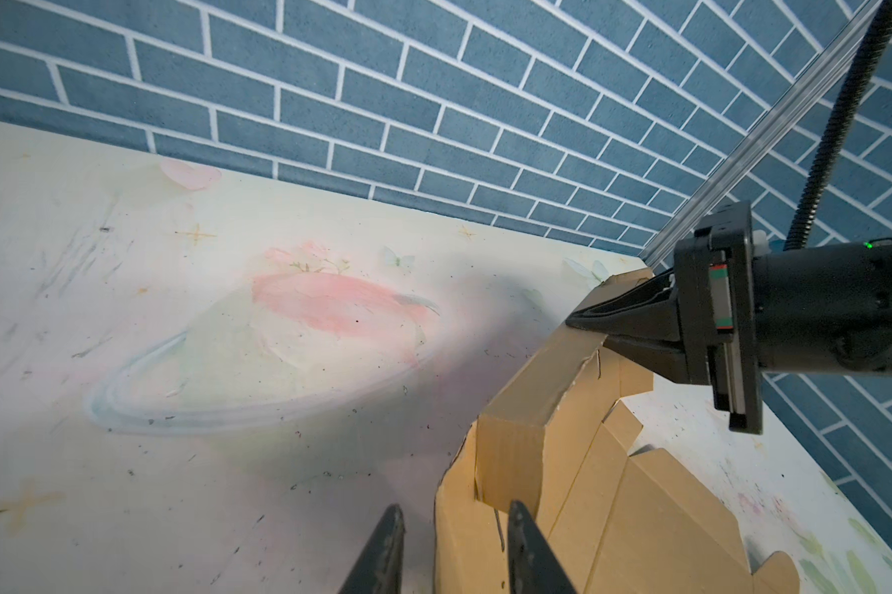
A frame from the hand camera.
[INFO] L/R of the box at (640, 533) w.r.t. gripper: right
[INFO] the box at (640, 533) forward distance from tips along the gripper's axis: 120 millimetres
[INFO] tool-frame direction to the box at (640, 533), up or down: down
